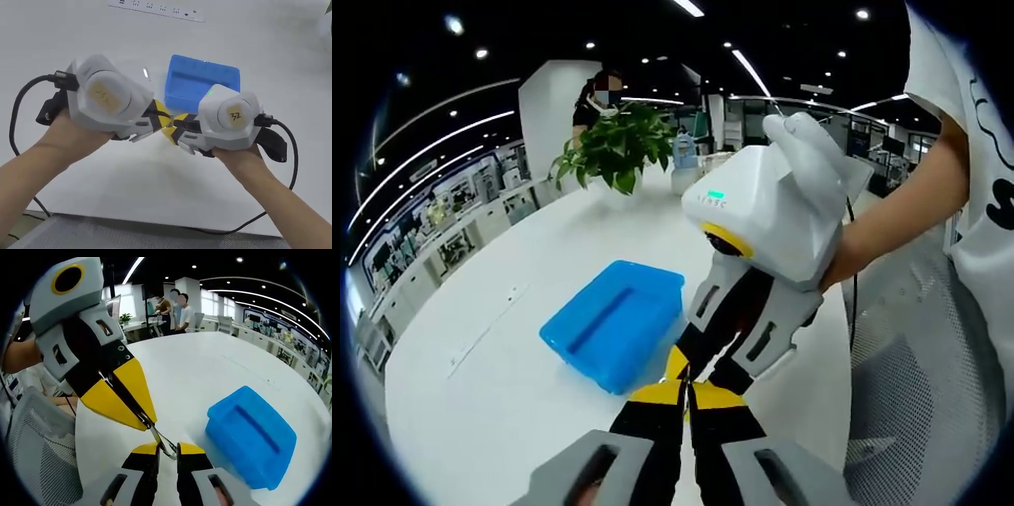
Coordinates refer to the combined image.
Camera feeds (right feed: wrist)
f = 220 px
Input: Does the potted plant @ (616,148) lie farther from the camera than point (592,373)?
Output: yes
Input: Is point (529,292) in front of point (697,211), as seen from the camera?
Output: no
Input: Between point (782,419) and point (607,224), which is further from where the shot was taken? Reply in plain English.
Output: Point (607,224) is more distant.
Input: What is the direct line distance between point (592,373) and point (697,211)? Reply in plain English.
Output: About 7.0 inches, straight-line.
